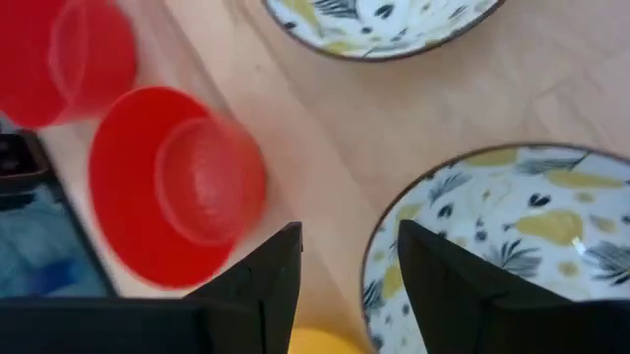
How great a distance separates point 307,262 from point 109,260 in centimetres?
18.7

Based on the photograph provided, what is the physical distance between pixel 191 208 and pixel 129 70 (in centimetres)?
11.1

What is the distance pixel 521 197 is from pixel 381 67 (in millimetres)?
98

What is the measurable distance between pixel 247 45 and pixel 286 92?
0.041 meters

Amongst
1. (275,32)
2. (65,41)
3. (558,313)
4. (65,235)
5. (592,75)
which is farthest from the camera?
(65,235)

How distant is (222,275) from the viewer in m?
0.067

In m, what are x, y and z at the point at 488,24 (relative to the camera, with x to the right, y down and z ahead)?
(0.084, -0.075, 0.154)

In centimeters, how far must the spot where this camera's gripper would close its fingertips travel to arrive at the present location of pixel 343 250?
8.9

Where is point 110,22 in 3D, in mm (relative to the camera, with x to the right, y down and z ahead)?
(-140, -106, 215)

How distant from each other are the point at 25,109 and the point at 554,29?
0.339m

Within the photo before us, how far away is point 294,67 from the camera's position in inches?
7.56

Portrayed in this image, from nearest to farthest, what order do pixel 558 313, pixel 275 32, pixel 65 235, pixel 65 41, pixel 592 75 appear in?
1. pixel 558 313
2. pixel 592 75
3. pixel 275 32
4. pixel 65 41
5. pixel 65 235

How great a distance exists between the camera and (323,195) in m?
0.195

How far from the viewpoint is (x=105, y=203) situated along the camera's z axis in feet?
0.681

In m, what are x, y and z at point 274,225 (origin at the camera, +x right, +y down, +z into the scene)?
(-0.028, 0.031, 0.210)

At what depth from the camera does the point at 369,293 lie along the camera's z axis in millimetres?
186

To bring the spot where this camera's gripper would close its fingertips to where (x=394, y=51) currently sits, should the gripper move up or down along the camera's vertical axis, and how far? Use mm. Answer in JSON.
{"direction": "up", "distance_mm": 69}

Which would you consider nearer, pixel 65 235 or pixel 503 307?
pixel 503 307

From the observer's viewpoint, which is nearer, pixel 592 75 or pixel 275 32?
pixel 592 75

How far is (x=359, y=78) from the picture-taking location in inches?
7.05

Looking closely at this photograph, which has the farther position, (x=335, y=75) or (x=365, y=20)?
(x=335, y=75)

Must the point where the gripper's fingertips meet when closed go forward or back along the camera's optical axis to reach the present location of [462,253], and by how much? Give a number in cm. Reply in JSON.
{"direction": "back", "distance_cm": 3.0}

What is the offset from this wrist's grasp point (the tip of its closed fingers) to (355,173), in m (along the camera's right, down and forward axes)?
(0.012, -0.021, 0.077)

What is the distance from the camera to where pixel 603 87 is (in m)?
0.141

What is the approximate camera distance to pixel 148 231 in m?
0.219

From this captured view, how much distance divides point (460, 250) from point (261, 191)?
0.141 metres

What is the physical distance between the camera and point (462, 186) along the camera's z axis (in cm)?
16.5
